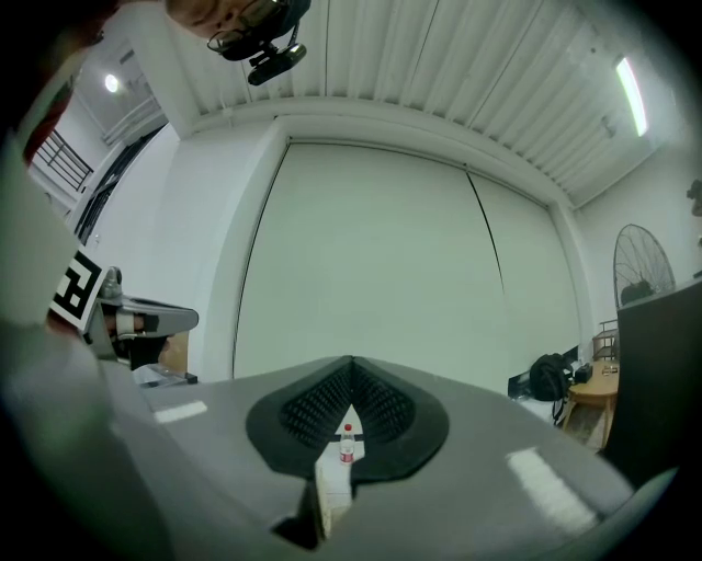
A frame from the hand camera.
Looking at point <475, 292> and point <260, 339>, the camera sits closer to point <260, 339>.
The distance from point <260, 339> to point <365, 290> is 59.4 cm.
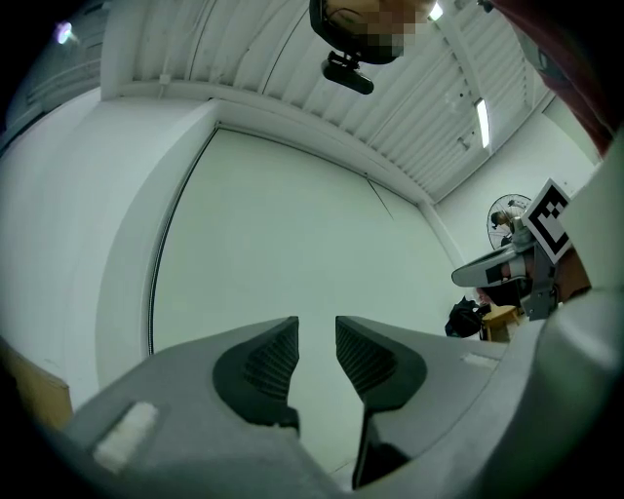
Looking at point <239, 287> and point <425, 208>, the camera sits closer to point <239, 287>.
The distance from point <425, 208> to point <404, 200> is 76.3 cm.
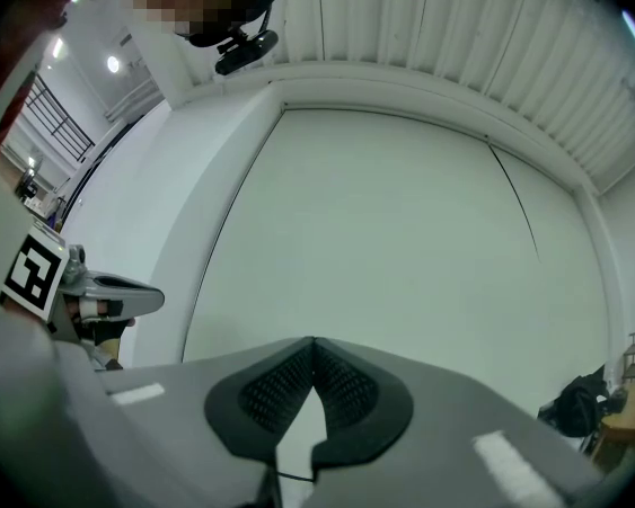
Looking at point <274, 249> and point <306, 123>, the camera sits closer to point <274, 249>.
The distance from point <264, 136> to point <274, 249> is 82.7 cm.
